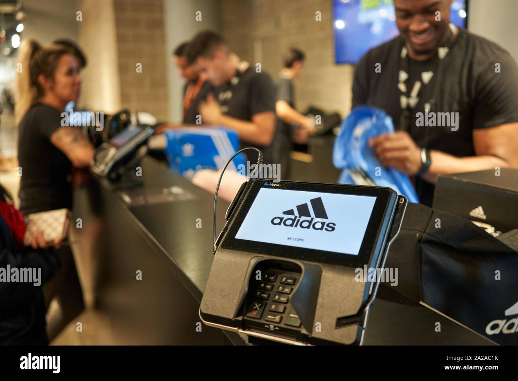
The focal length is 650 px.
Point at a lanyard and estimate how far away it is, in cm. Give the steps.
Pixel: (418, 85)
Edge pixels: (399, 126), (450, 24)
Size in pixels = sqrt((450 - 399)^2 + (126 - 24)^2) = 114 px
Actual size ≈ 26.1 cm
Depth = focal length * actual size / size in pixels = 650 * 26.1 / 114 = 148.8 cm
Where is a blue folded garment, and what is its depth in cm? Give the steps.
Pixel: (363, 154)
Edge pixels: (348, 116), (409, 201)
Size in pixels = sqrt((409 - 348)^2 + (201 - 116)^2) = 105 px
Actual size ≈ 21.7 cm
Depth = focal length * actual size / size in pixels = 650 * 21.7 / 105 = 134.3 cm
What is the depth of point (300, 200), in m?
0.86
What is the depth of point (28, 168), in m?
1.87
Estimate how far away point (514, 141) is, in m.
1.30
